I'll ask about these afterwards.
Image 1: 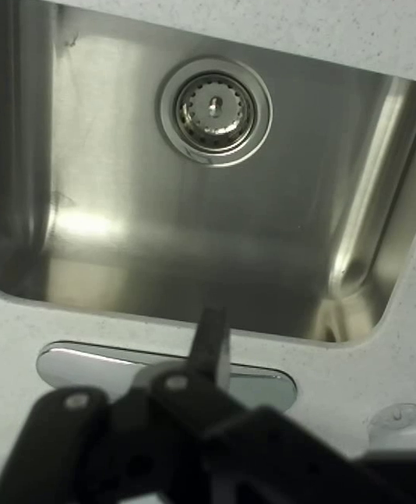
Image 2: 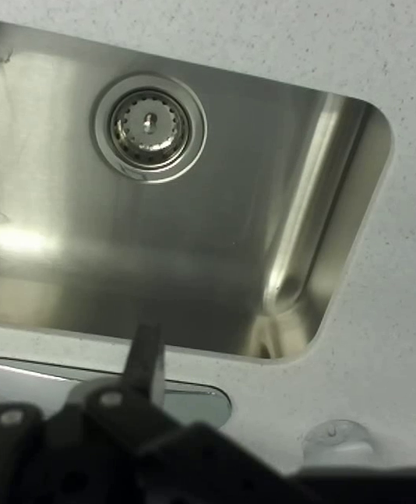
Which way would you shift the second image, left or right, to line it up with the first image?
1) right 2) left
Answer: 1)
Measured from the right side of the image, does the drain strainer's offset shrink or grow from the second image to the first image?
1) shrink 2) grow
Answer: 1)
